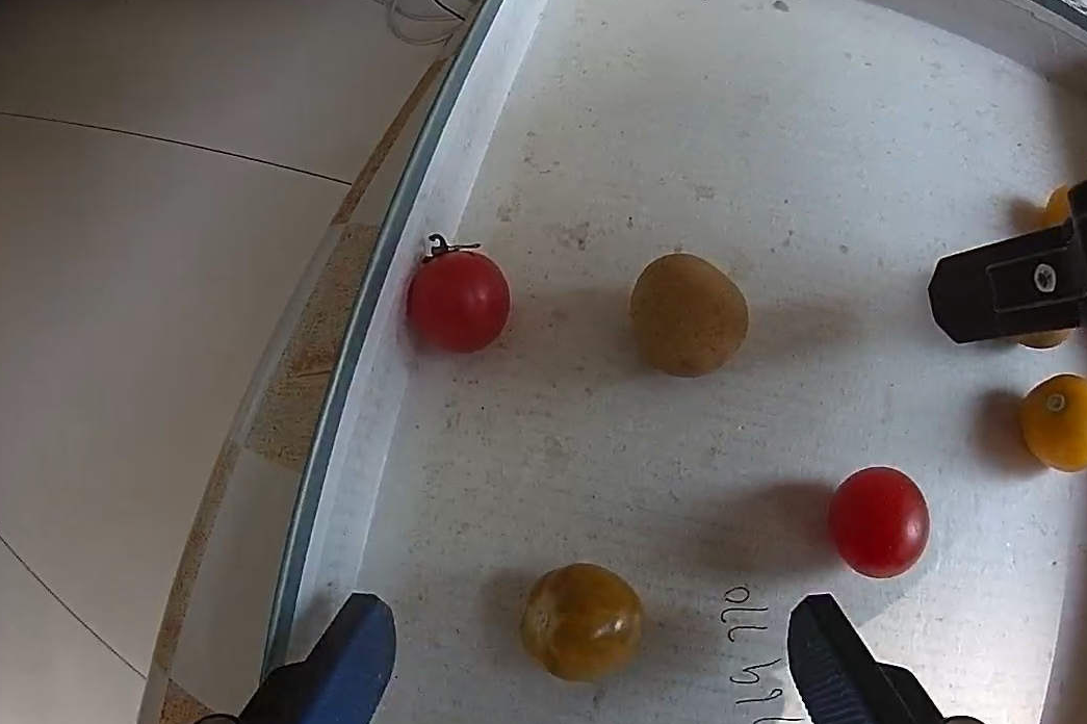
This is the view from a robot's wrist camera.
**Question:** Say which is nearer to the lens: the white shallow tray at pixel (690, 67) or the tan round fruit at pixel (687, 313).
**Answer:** the tan round fruit

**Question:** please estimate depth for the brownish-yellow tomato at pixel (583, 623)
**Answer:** about 11.3 cm

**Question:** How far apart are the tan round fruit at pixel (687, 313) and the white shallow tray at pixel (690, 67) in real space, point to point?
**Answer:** about 9.2 cm

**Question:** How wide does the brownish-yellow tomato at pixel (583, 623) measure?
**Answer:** about 2.3 cm

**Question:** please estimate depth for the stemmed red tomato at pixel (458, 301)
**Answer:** about 12.9 cm

